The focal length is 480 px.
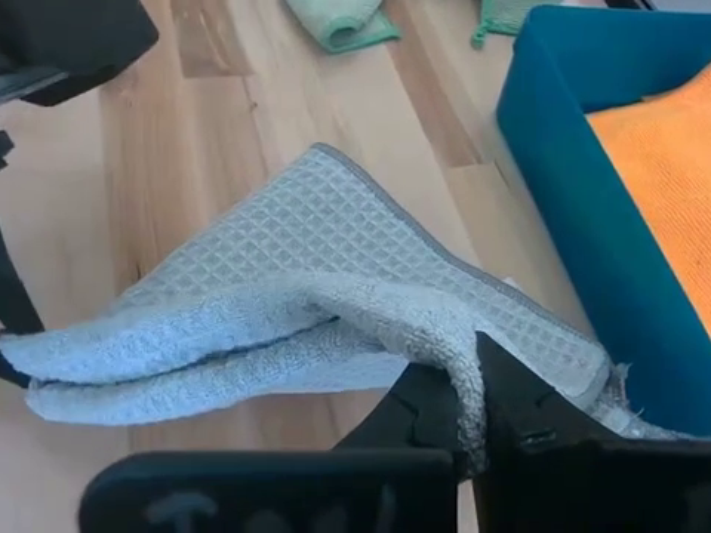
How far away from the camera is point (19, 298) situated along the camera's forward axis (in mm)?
162

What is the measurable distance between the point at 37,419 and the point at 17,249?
0.252 ft

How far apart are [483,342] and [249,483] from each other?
2.73 inches

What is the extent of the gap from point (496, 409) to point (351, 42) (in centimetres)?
29.8

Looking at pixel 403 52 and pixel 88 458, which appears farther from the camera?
pixel 403 52

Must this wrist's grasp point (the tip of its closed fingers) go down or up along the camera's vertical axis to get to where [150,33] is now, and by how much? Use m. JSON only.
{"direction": "up", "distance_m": 0.095}

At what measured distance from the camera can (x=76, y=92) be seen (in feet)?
0.67

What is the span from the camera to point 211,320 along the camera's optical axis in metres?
0.14

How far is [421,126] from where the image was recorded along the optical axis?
295 mm

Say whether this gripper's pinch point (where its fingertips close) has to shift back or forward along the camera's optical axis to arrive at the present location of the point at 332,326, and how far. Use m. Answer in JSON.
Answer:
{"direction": "forward", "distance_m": 0.022}

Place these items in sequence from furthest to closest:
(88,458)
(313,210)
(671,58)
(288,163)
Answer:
(671,58) > (288,163) > (313,210) > (88,458)

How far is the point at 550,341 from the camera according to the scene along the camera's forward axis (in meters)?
0.21

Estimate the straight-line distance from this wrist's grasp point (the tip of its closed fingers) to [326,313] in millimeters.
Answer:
34

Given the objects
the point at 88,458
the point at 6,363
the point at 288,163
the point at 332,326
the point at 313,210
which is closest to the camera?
the point at 332,326

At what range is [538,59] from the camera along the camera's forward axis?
250mm

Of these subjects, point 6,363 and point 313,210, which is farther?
point 313,210

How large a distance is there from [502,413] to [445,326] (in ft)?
0.10

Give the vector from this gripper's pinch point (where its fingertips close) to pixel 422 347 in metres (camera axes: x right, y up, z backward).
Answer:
(-0.009, 0.004, 0.018)

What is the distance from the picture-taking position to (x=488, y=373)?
8.0cm

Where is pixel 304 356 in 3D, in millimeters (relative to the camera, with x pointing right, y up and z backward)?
(-14, -25, -133)

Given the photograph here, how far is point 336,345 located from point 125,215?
0.16m

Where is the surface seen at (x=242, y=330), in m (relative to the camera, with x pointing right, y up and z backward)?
(-0.031, -0.018, -0.137)

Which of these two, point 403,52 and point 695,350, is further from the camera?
point 403,52

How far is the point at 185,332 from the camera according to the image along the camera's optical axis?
0.14 meters

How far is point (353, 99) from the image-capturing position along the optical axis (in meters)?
0.30

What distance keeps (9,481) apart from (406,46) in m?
0.32

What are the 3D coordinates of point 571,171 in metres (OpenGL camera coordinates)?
(0.111, 0.049, -0.238)
